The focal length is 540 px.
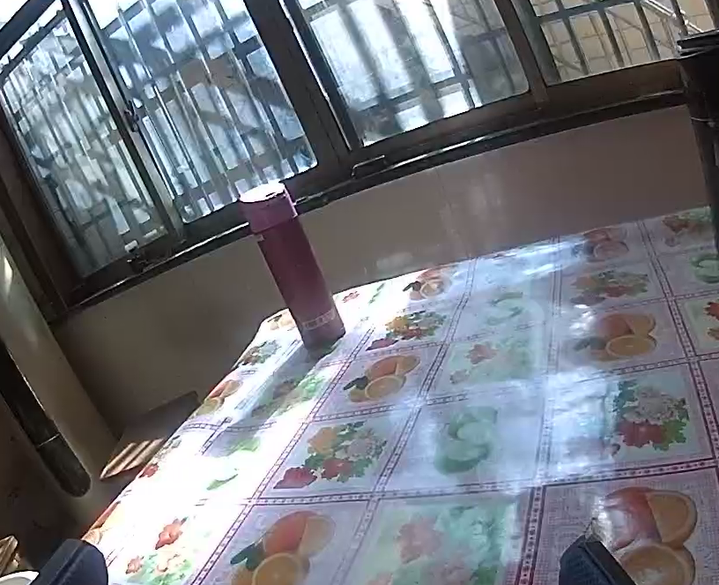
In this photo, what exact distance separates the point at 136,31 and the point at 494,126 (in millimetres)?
1199

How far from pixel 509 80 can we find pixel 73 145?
154.0cm

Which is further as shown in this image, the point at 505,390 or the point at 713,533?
the point at 505,390

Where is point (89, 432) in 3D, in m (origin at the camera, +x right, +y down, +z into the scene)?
(-1.038, 0.509, 1.852)

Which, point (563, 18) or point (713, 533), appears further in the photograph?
point (563, 18)

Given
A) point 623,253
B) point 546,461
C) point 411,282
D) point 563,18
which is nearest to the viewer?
point 546,461

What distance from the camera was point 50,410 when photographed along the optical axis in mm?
1719

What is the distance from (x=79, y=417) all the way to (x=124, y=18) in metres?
1.472

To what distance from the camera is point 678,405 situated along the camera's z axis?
33.3 centimetres

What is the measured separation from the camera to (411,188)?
55.19 inches

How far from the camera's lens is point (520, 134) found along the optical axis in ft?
4.140

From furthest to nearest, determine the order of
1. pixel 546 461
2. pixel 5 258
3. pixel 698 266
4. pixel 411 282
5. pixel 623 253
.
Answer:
pixel 5 258 → pixel 411 282 → pixel 623 253 → pixel 698 266 → pixel 546 461

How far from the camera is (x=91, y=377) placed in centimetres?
203.2

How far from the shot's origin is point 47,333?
5.918ft

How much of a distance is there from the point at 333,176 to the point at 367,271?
30.0 centimetres

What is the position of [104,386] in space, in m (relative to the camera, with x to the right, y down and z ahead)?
(-1.047, 0.360, 2.034)

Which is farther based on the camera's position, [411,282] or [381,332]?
[411,282]

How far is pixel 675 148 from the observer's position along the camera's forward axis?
1.133 m

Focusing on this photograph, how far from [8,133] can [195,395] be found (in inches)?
55.24

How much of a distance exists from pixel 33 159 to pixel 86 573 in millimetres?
2300

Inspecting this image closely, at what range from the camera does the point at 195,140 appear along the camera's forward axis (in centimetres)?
169.1

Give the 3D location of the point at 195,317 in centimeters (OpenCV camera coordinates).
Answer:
(-55.3, 7.4, 177.9)

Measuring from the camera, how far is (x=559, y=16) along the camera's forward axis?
132.0 centimetres
